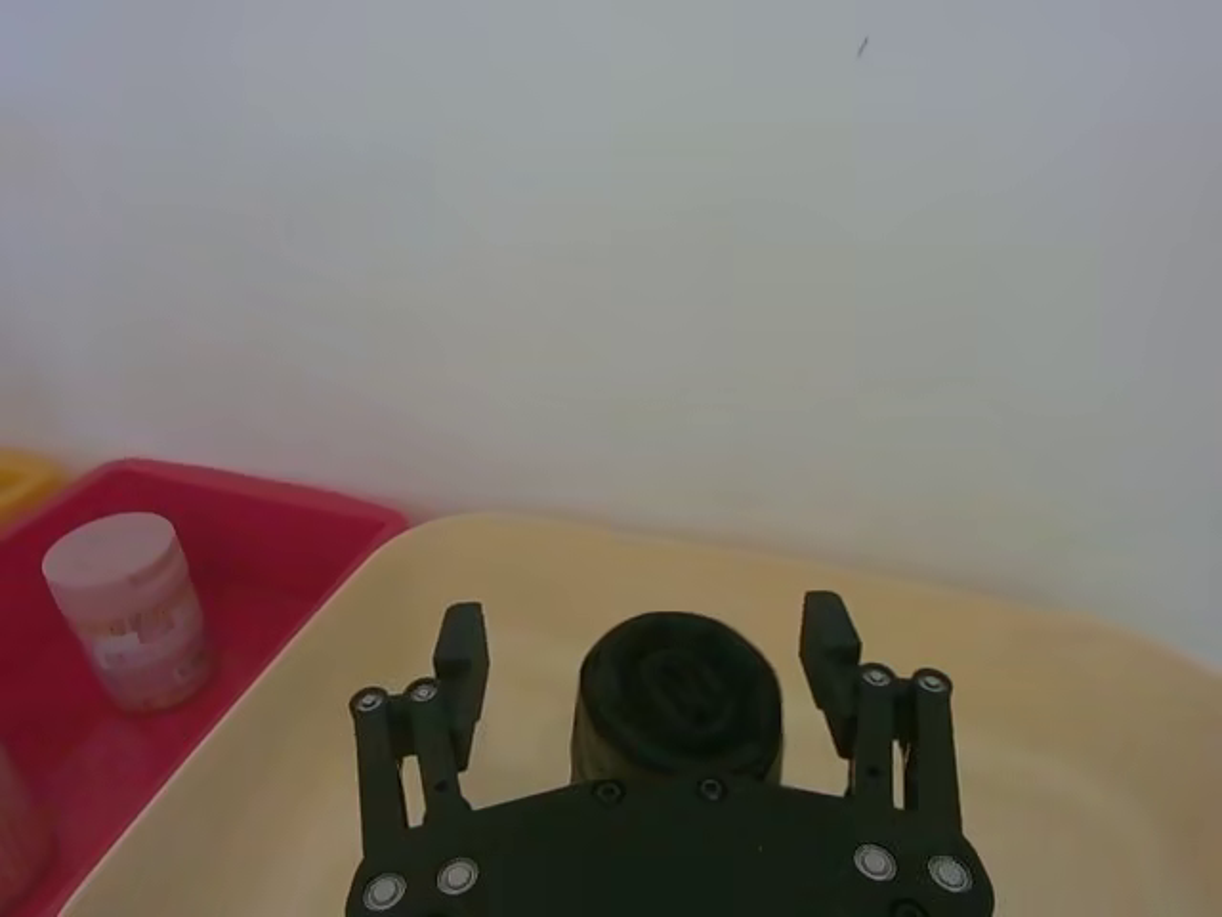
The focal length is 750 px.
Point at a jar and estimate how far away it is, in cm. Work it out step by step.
Position in the image: (126, 612)
Opposite edges: (97, 521), (167, 707)
Apparent size = sqrt((167 - 97)**2 + (707 - 521)**2) = 199 px
Actual size ~ 9.0 cm
Depth = focal length * actual size / apparent size = 750 * 9.0 / 199 = 33.9 cm
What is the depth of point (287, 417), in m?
0.377
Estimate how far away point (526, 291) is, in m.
0.321
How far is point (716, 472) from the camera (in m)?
0.348
